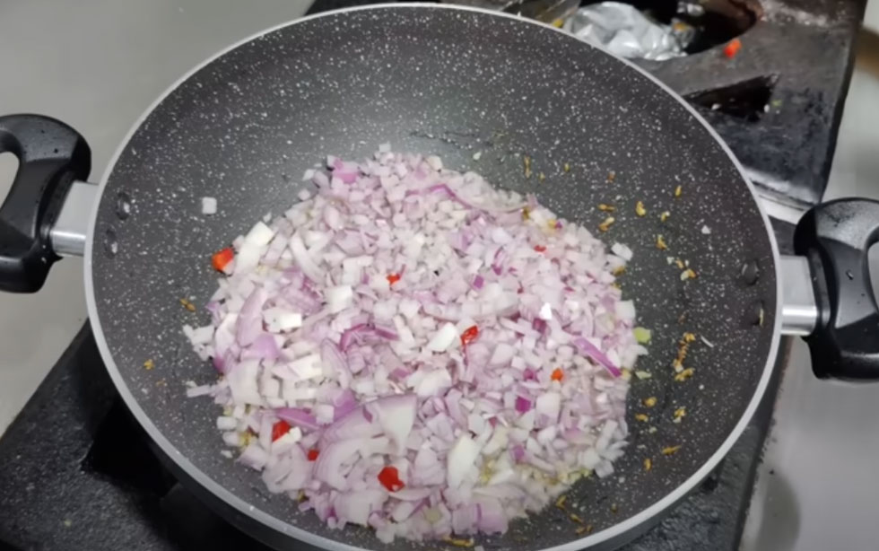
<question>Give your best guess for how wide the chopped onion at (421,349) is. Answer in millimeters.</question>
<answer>~170 millimeters</answer>
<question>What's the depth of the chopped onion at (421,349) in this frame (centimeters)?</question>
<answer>~44.0 centimeters</answer>
